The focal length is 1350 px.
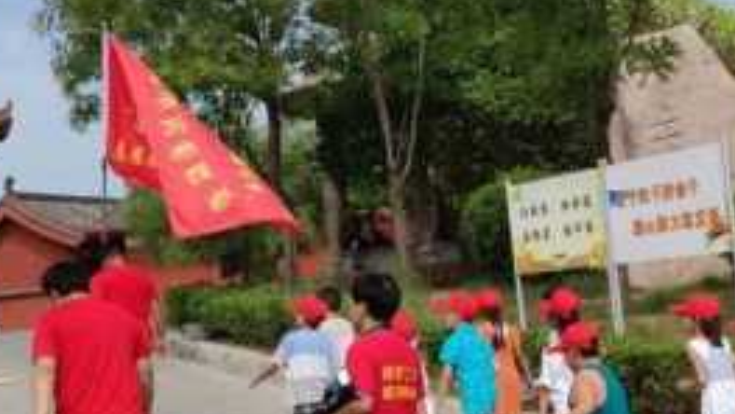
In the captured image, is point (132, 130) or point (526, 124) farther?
point (526, 124)

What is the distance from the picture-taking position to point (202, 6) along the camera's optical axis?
22573mm

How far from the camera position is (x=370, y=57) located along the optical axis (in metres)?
23.5

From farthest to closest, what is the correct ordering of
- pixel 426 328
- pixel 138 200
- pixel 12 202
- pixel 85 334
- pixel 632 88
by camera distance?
pixel 12 202 → pixel 138 200 → pixel 632 88 → pixel 426 328 → pixel 85 334

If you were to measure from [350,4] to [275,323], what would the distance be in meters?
6.47

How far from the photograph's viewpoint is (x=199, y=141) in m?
11.5

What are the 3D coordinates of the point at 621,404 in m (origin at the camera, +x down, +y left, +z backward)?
(1.00, -1.29, -6.77)

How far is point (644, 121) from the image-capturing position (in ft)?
72.9

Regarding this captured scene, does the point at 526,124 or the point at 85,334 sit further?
the point at 526,124

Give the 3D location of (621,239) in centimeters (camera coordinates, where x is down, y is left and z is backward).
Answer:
(30, -235, -1236)

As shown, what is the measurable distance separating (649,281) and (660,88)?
368 centimetres

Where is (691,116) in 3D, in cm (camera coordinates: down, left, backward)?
(-150, -534, -2203)

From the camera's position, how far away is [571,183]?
13317 mm

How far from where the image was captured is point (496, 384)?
9.40 metres

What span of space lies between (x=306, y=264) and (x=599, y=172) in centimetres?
2296

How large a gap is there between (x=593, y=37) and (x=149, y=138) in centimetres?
787

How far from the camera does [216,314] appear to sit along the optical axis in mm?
21628

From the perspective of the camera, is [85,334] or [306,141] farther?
[306,141]

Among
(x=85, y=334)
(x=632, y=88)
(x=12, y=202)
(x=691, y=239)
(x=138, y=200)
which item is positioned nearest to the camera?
(x=85, y=334)

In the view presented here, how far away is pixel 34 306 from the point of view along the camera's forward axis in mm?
39007

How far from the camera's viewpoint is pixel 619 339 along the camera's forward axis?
449 inches

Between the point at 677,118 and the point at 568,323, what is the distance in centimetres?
1526

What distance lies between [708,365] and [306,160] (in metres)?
28.6
